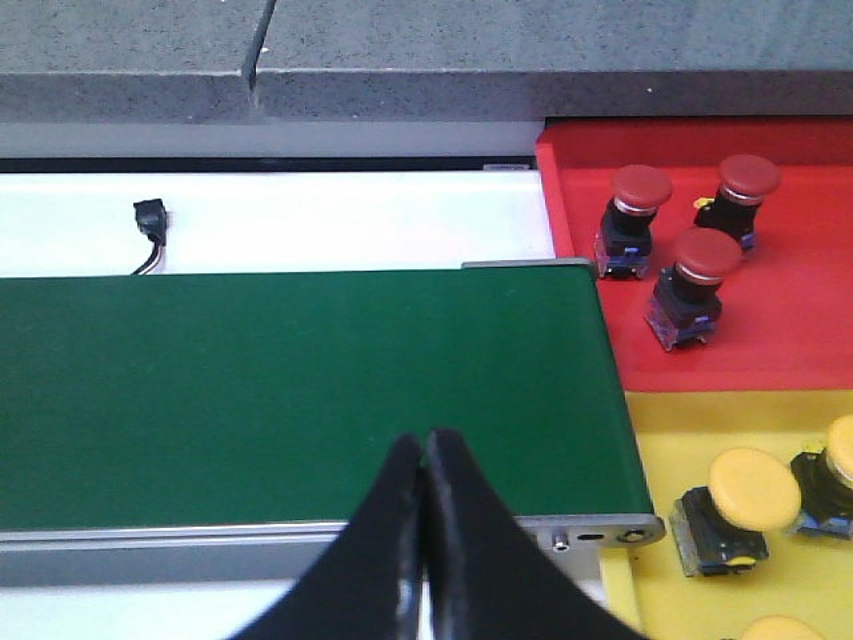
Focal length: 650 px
Operator: With a forward move of 23 cm, do the fingertips end up short of where they'd be level with the yellow button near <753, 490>?
Robot: no
Operator: In this image, should the gripper shift left or right to widen the gap between itself and the yellow button?
Robot: left
Operator: The location of the red tray near <783, 336>: how do I move the yellow button near <753, 490> there, using the camera's left/right, up/down and forward/back? Give it in centimeters.
Robot: 9.1 right, 5.9 up, 14.4 forward
Operator: Going by the picture alone, is the yellow tray near <804, 583> up or down from the red tray near <783, 336>? One word.
Robot: down
Operator: From the camera's perspective, does the yellow tray near <804, 583> sit right or left of the hand?
Robot: right
